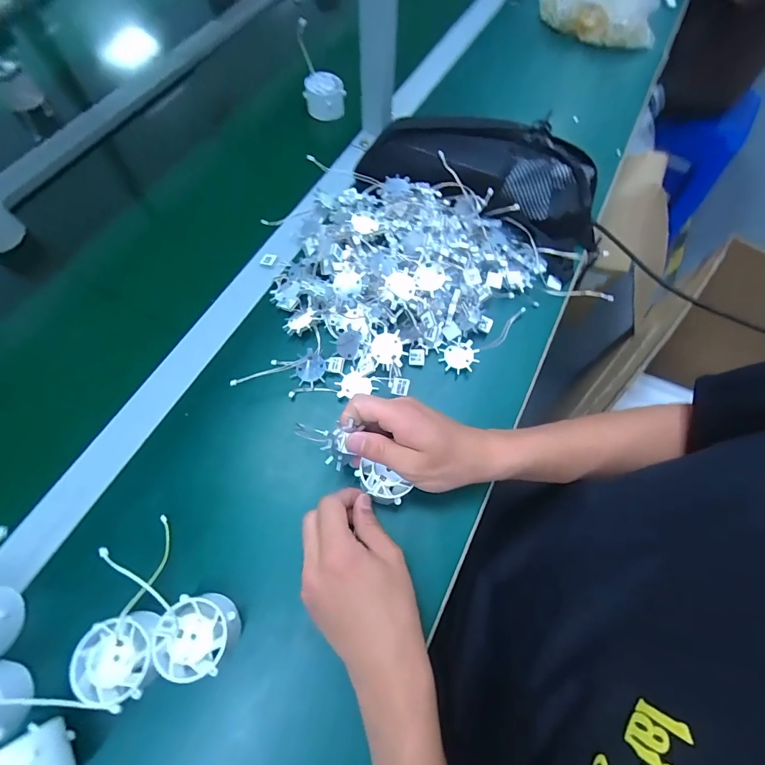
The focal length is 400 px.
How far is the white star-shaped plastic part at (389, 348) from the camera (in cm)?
38.9
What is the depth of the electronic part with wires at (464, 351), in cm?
42.4
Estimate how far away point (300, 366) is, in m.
0.393
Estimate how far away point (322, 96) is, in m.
0.541
